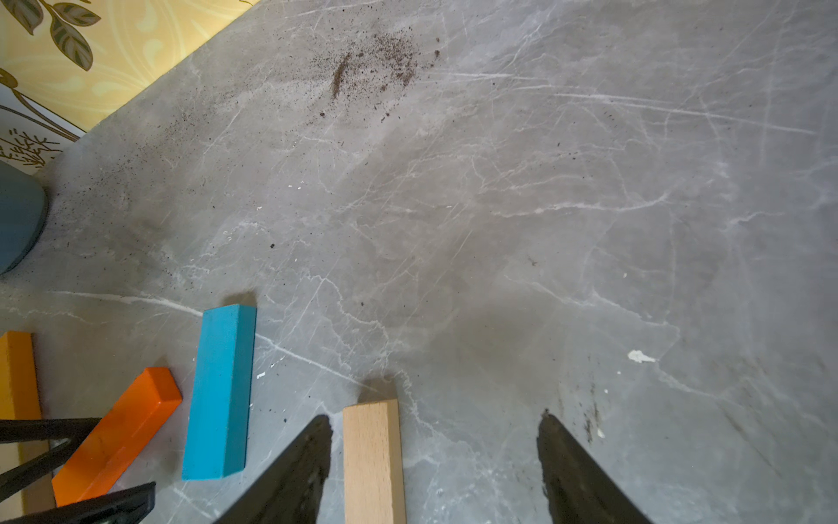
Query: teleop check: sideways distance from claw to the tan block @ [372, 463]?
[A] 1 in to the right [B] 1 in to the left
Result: B
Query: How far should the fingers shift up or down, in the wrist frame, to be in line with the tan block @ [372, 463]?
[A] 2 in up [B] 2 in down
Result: B
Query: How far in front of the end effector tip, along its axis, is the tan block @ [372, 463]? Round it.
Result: 1 in
